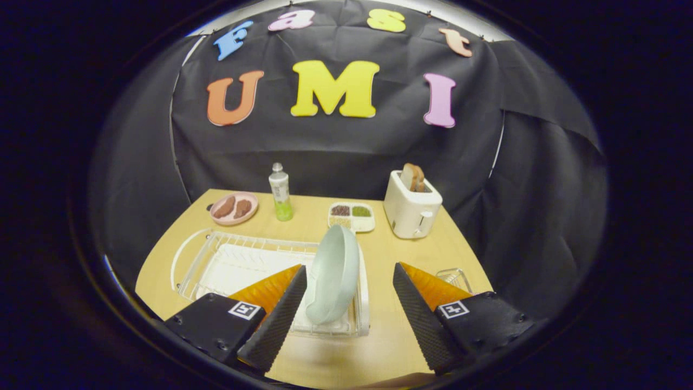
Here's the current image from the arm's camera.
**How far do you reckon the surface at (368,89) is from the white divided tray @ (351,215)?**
57.8cm

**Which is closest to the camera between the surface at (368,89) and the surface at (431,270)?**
the surface at (431,270)

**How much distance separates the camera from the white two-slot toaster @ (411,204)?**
45.3cm

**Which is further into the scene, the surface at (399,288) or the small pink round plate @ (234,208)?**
the small pink round plate @ (234,208)

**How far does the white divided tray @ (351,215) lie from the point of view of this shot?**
59.5cm

